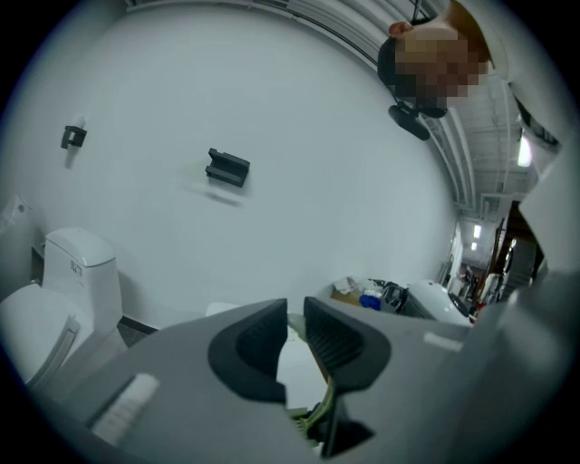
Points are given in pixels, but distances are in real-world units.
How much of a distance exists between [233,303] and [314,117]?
1.138m

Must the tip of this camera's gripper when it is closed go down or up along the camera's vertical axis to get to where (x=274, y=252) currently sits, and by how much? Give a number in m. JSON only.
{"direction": "down", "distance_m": 0.055}

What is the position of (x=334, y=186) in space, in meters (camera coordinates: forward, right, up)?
(0.733, 0.235, 0.256)

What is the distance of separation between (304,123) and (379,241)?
933 mm

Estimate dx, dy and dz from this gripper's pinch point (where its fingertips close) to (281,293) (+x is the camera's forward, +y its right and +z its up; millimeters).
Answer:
(646, -78, -309)

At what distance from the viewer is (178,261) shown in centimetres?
54.9

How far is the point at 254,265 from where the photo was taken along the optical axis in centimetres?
67.4

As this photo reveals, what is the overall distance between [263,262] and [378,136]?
1167mm

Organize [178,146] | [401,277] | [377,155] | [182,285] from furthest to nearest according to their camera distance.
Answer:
[401,277]
[377,155]
[182,285]
[178,146]

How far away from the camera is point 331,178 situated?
71.9 cm

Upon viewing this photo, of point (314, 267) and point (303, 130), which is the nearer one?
point (303, 130)

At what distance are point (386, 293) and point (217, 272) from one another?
922mm

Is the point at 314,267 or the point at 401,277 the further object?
the point at 401,277

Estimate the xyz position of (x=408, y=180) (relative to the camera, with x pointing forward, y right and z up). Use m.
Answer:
(0.952, 1.012, 0.447)

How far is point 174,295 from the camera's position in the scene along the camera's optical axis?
55.9cm

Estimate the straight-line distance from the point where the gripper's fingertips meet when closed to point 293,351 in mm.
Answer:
506

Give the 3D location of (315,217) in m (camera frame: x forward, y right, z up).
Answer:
(0.732, 0.122, 0.073)

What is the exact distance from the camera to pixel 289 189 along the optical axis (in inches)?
26.04

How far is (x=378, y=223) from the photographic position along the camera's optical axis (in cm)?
89.0

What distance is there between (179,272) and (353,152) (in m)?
1.189

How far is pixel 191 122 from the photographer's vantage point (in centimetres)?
44.9

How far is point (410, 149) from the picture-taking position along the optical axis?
0.950 m

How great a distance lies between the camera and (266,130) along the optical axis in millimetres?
572

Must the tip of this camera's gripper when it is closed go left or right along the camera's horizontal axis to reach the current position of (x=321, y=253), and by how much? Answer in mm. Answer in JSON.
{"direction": "right", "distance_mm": 156}

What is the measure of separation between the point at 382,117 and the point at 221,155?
123.7 cm

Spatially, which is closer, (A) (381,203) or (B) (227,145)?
(B) (227,145)

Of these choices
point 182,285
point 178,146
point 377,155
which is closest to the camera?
point 178,146
